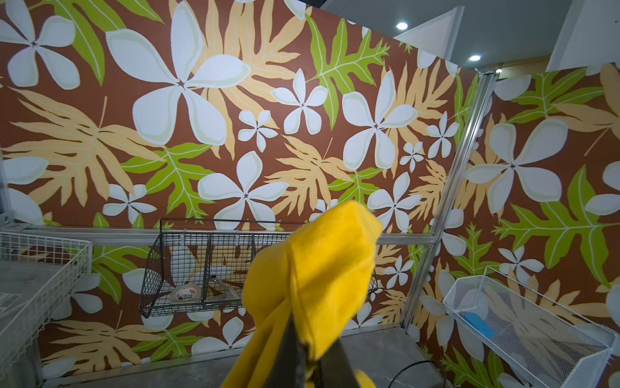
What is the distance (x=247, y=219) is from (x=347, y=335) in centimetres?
59.9

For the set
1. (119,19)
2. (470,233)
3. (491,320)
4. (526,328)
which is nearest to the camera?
(119,19)

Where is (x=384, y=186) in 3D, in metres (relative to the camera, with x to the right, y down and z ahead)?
(0.249, -0.015, 0.719)

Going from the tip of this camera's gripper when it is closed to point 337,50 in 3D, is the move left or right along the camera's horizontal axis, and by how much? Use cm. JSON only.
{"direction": "right", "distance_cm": 7.3}

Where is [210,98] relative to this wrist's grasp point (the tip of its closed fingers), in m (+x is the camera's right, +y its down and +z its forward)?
(-0.221, -0.246, 0.393)

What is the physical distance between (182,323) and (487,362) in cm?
93.9

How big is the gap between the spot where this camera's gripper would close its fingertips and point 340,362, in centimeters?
3.4

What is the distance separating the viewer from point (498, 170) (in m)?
0.677

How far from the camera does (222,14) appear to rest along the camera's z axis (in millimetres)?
447

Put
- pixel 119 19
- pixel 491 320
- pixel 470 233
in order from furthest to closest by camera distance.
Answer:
pixel 470 233, pixel 491 320, pixel 119 19

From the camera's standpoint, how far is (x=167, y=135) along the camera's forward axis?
485 mm

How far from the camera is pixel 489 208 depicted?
69.5cm

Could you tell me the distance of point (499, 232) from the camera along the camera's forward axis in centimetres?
66.3

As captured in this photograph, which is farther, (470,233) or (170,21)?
(470,233)

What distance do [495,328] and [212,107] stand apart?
960mm

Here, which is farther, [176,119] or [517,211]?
[517,211]

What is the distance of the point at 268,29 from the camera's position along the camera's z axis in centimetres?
47.9

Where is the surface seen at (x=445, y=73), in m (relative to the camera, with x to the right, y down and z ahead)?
(0.417, -0.336, 0.662)

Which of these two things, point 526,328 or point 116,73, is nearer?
point 116,73

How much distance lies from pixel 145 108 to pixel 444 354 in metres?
1.170

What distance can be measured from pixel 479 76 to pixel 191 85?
0.860m

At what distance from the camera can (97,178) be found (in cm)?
47.1

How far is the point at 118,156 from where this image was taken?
1.540ft

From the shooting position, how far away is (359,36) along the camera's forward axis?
1.788 feet

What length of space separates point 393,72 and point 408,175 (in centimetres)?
30.8

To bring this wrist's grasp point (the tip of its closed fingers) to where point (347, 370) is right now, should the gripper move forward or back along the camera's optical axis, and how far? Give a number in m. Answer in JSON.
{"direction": "back", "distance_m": 0.034}

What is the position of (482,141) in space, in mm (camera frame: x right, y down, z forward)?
(584, -157, 729)
